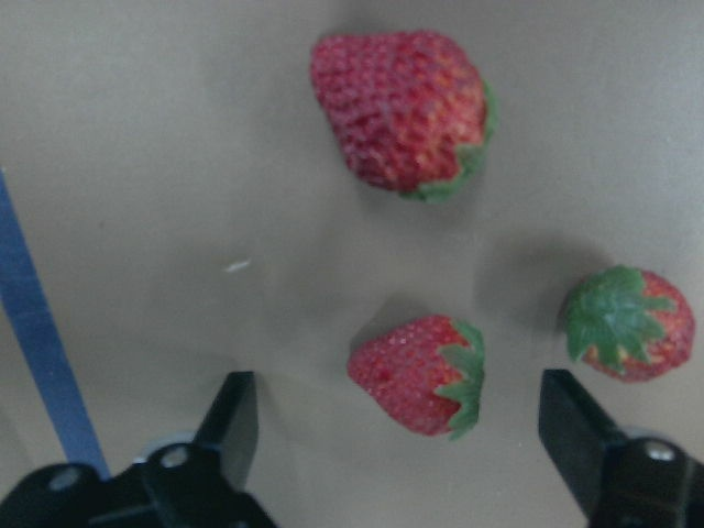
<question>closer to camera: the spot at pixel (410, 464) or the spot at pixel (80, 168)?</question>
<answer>The spot at pixel (80, 168)</answer>
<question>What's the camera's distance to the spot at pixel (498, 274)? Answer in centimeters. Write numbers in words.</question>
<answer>Fourteen centimetres</answer>
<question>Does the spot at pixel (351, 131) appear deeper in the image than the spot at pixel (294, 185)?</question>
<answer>No</answer>
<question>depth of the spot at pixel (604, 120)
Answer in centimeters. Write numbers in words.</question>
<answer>Thirteen centimetres</answer>
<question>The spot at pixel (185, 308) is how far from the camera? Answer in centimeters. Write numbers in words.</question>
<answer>Thirteen centimetres</answer>
